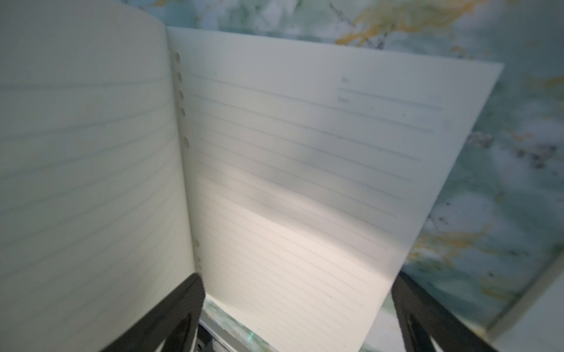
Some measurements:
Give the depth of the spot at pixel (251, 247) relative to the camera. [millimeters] about 135 mm
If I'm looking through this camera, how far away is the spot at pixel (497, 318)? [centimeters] about 8 cm
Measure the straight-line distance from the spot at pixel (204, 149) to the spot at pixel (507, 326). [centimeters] about 17 cm
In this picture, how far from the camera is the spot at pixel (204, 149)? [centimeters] about 12 cm
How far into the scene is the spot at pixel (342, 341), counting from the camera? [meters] about 0.13 m
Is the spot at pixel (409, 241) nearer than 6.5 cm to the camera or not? no
